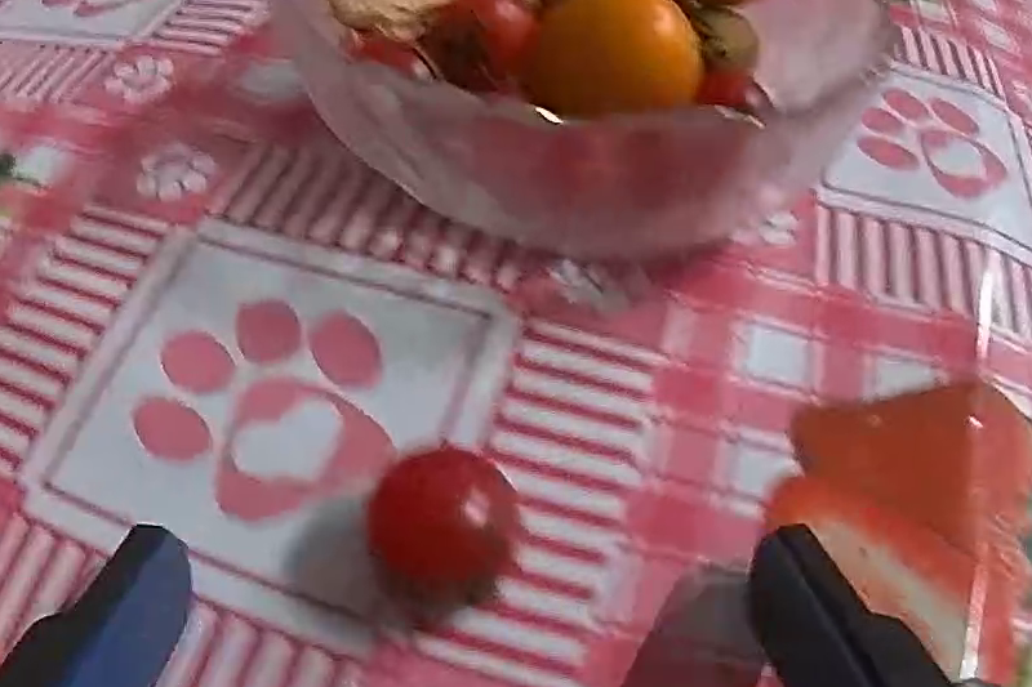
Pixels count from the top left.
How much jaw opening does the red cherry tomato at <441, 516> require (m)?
Approximately 0.023 meters.
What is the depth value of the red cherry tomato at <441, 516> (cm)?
Maybe 10.5 centimeters.
